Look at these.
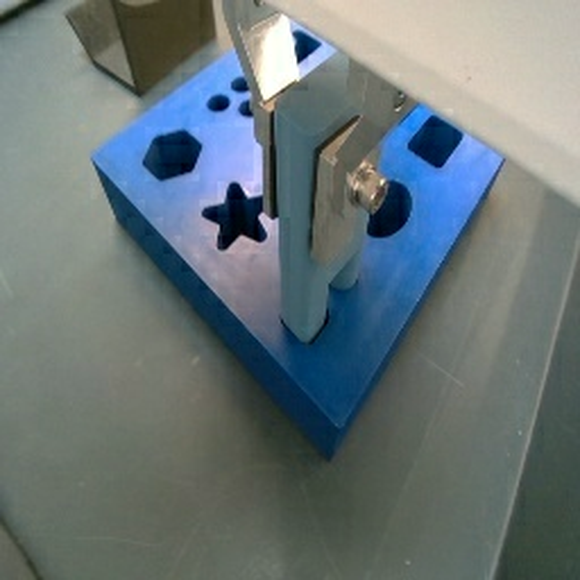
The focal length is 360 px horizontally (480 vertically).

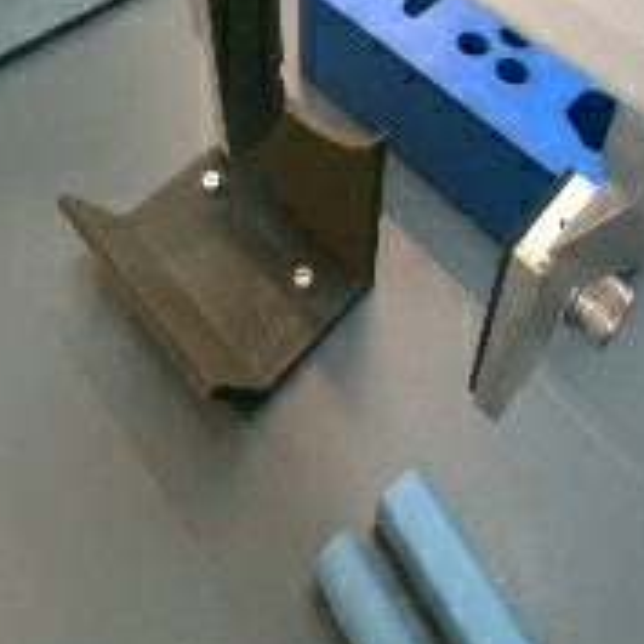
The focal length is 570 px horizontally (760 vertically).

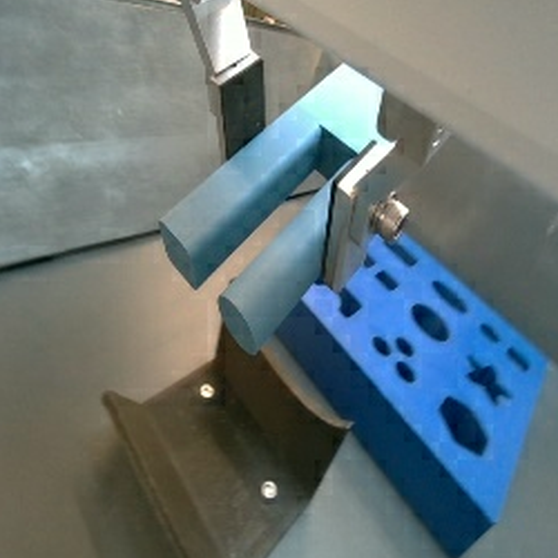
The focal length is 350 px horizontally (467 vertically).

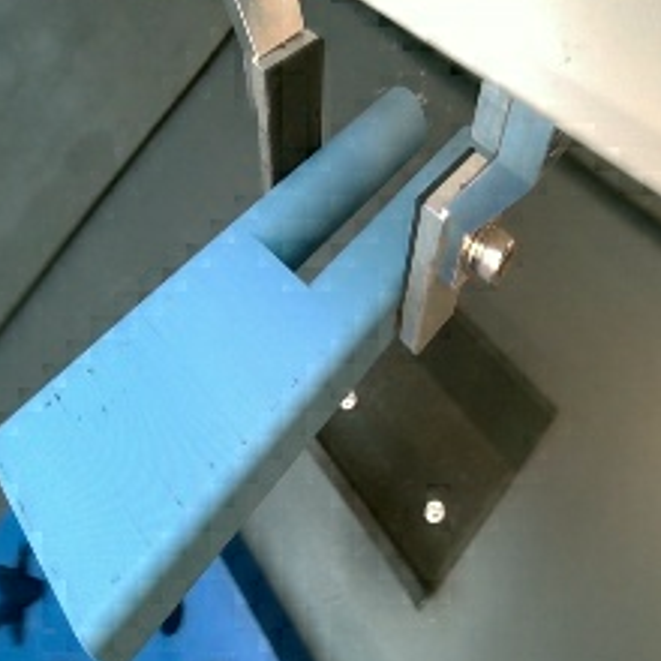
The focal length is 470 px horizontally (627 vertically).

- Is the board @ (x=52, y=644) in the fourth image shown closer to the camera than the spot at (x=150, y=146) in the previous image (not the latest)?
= Yes
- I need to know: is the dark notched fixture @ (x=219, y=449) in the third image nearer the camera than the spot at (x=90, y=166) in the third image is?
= Yes
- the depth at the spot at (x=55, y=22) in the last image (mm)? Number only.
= 384
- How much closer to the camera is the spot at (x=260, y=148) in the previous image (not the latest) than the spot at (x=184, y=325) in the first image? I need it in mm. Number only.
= 103
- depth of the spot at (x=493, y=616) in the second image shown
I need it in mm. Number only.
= 205
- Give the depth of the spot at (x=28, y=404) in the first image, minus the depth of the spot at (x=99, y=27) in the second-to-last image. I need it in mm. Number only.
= -144
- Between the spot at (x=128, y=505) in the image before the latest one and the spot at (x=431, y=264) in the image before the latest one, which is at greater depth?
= spot at (x=431, y=264) in the image before the latest one
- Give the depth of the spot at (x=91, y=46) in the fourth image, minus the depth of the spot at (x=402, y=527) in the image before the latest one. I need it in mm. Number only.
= 123
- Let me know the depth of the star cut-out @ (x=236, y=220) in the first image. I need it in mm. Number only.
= 252
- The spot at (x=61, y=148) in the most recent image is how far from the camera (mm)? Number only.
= 402
